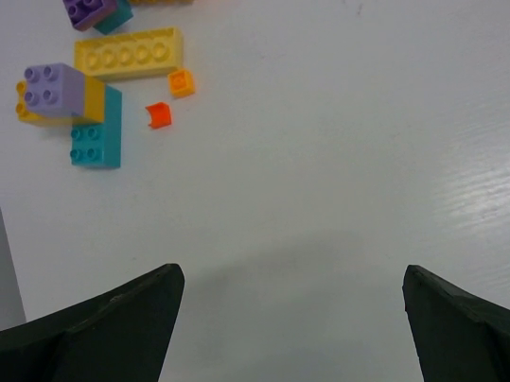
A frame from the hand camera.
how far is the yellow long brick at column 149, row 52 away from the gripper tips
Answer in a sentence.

The separation between the fingertips and the yellow long brick at column 149, row 52 measures 23.9 cm.

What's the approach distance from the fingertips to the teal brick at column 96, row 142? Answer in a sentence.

Depth-wise, along the approach, the teal brick at column 96, row 142 lies in front of the fingers by 15.5 cm.

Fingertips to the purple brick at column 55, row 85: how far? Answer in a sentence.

The distance separating the purple brick at column 55, row 85 from the fingertips is 22.7 cm.

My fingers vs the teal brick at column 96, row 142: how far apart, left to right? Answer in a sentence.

The lateral move that lines the hand up with the teal brick at column 96, row 142 is 15.9 cm to the left.

